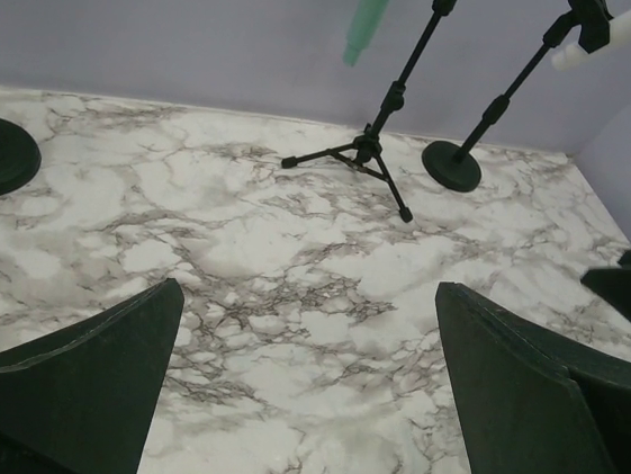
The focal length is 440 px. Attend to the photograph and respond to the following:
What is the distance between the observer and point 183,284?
473 millimetres

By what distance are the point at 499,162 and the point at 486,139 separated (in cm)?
5.7

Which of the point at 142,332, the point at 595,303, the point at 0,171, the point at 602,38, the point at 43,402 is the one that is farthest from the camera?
the point at 595,303

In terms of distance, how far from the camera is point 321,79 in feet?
2.158

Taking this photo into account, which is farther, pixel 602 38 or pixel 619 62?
pixel 619 62

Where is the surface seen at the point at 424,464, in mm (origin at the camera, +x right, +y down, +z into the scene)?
(111, 231, 440)

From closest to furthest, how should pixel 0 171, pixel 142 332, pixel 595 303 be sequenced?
pixel 142 332, pixel 0 171, pixel 595 303

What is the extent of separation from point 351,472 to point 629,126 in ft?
2.799

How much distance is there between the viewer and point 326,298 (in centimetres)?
51.9

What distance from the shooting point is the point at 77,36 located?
53.5 cm

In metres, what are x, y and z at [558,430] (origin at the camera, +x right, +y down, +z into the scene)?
(0.041, 0.032, 0.072)

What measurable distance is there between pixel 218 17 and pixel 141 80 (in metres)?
0.139

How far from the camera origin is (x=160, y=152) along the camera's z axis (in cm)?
57.0

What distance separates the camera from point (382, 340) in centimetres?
51.0

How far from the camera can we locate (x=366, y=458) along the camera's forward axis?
0.425 metres

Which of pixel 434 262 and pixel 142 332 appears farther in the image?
pixel 434 262

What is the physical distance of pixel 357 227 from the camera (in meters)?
0.602

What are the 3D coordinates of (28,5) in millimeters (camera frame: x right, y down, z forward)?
(-319, -258, 497)

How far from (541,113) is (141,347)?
2.897 feet

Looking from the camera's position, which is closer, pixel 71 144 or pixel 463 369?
pixel 463 369

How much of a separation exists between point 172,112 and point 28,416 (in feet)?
1.978

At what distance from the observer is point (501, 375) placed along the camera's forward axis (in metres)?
0.095

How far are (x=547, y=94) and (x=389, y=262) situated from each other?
0.475 meters
